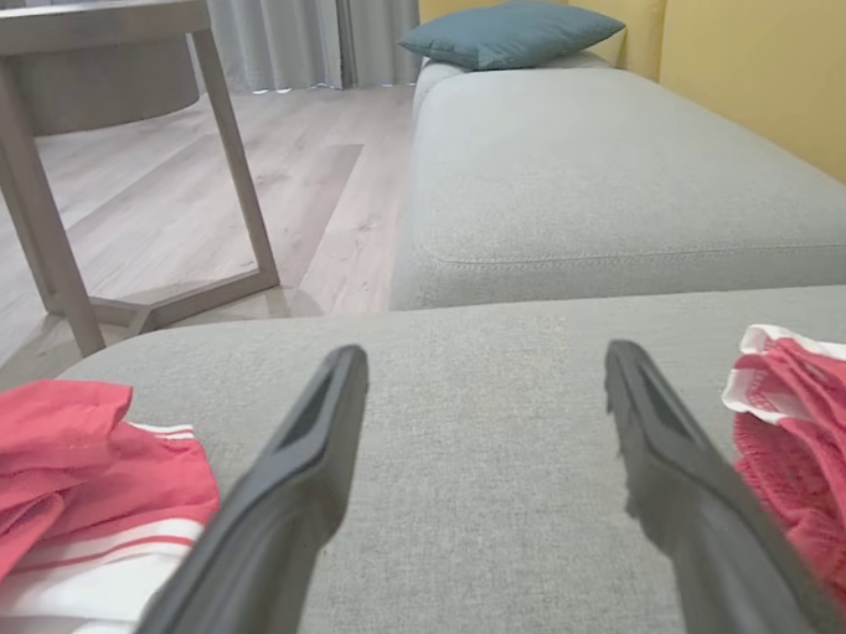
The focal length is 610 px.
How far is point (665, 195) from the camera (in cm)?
67.3
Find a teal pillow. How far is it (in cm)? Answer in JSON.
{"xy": [510, 31], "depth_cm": 160.8}
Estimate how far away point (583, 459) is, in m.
0.287
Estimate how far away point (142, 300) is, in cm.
126.5
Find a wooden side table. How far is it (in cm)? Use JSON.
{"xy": [48, 71], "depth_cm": 78.1}
